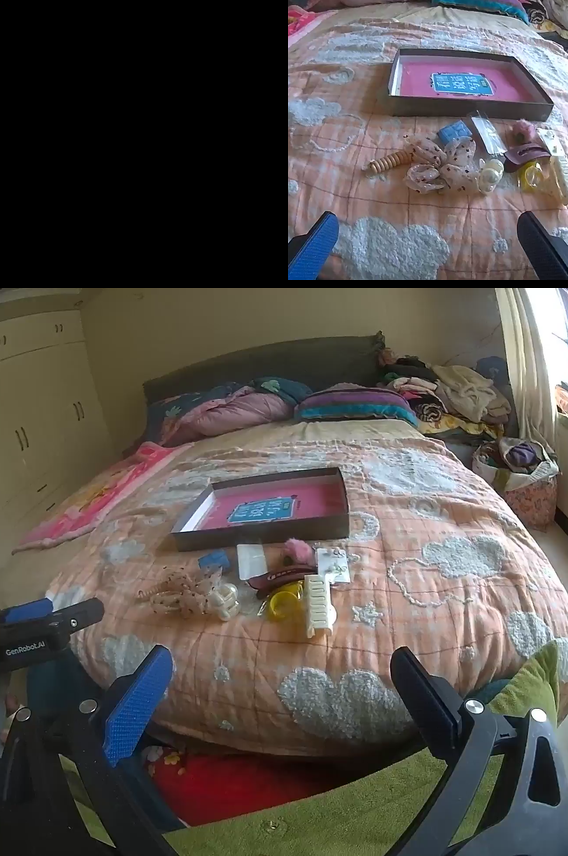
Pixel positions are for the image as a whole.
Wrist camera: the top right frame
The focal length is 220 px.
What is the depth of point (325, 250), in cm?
9.0
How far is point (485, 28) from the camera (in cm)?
81.5
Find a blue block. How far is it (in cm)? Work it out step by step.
Position in the image: (455, 133)
Endpoints: (438, 137), (468, 127)
Size in pixels = √((468 - 438)² + (137 - 127)²) = 32 px
Real size ≈ 4.7 cm
Distance = focal length · real size / size in pixels = 220 · 4.7 / 32 = 32.3 cm
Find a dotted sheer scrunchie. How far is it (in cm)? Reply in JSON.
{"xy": [444, 166], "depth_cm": 26.8}
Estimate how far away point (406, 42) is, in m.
0.60
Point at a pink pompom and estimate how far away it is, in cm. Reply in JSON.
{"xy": [524, 132], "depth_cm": 32.0}
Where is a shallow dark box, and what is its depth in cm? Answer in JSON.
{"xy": [464, 107], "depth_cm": 34.9}
